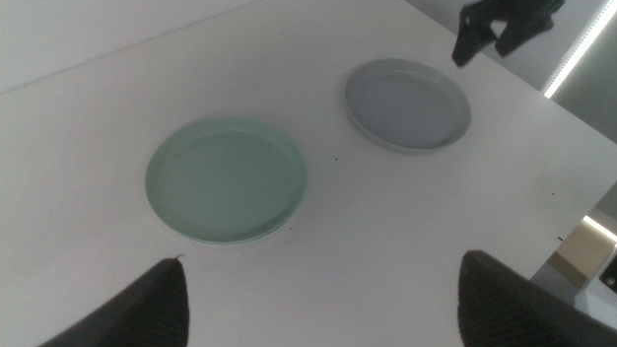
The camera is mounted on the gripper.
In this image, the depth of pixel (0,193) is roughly 50.5 cm.
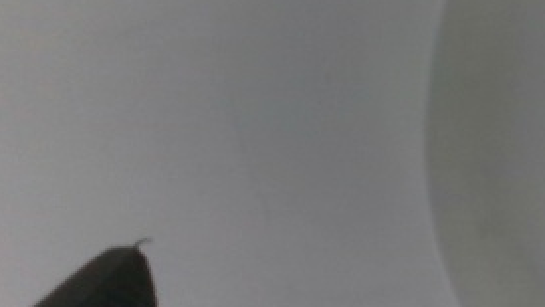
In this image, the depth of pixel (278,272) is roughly 20.2 cm.
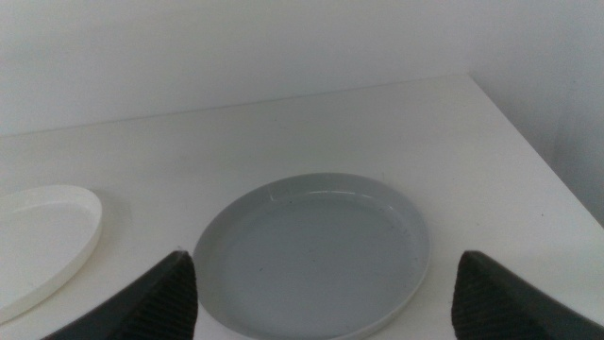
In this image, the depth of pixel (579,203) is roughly 35.6 cm.
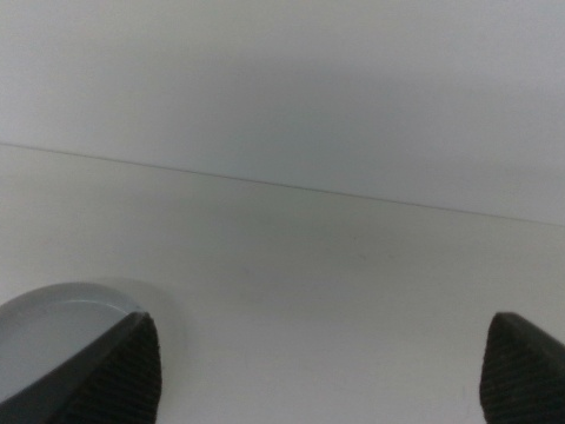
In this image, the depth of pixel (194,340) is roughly 51.7 cm.
